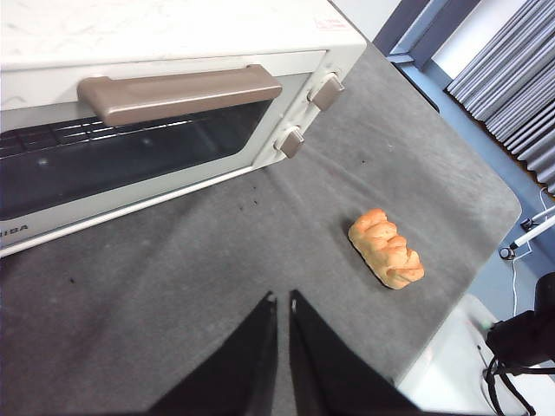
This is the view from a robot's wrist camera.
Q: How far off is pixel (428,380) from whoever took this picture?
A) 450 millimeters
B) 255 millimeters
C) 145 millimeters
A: A) 450 millimeters
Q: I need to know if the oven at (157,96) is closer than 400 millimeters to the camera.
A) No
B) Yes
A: B) Yes
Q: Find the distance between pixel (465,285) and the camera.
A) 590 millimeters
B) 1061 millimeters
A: A) 590 millimeters
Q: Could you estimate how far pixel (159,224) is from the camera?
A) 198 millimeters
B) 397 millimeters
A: B) 397 millimeters
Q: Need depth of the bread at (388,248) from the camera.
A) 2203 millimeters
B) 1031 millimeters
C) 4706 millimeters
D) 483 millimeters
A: D) 483 millimeters
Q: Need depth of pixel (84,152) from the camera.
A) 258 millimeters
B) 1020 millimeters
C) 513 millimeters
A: A) 258 millimeters
